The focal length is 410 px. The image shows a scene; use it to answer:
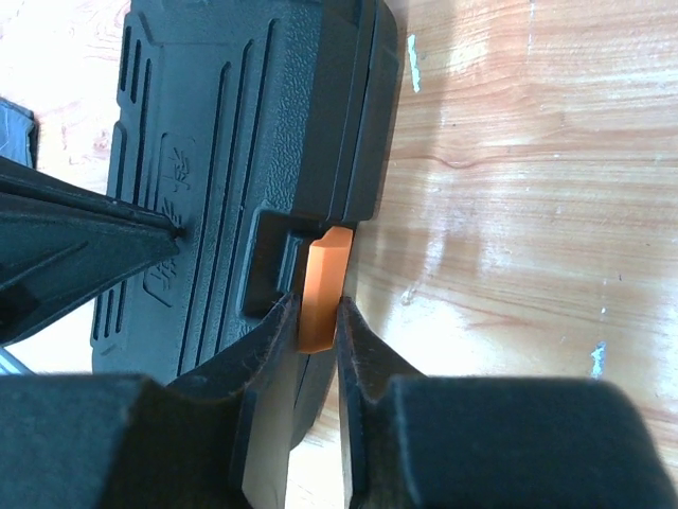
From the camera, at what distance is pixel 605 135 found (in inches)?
5.56

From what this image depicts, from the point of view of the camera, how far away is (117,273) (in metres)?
0.178

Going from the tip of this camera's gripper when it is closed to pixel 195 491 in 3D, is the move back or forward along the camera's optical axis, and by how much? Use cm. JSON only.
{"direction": "back", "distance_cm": 9.7}

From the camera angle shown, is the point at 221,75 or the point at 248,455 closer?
the point at 248,455

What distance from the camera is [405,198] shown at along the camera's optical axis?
189 mm

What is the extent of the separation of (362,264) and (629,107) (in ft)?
0.399

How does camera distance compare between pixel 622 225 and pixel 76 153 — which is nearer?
pixel 622 225

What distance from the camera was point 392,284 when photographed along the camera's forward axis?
0.637 feet

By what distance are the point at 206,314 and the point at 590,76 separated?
0.172m

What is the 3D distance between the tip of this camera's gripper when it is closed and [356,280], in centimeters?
6.0

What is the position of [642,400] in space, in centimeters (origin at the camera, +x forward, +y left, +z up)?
(13.7, -10.3, -5.0)

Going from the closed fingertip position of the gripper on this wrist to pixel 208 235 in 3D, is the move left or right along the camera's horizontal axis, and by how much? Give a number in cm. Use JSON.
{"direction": "left", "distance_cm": 4.6}

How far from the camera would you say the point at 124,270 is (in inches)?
7.03

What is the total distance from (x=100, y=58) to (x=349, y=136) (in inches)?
13.20

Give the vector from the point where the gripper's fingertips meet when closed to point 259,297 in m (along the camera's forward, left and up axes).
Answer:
(0.010, 0.023, 0.002)

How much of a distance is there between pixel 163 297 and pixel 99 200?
0.168 feet

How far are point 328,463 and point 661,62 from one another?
22.4 centimetres

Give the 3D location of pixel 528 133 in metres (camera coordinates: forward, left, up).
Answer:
(0.156, -0.073, 0.045)

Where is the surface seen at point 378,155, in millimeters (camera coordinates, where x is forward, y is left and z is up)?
(175, -18, 41)

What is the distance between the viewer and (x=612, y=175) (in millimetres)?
140

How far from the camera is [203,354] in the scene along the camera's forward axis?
17.5 centimetres

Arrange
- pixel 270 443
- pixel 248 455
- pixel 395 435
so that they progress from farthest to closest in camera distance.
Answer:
pixel 270 443, pixel 248 455, pixel 395 435

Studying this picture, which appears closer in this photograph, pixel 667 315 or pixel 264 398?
pixel 264 398

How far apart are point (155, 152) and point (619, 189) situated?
191 millimetres

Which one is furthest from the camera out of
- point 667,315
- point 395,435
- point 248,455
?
point 667,315

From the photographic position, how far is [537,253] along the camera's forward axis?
6.12 inches

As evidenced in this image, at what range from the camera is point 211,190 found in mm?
168
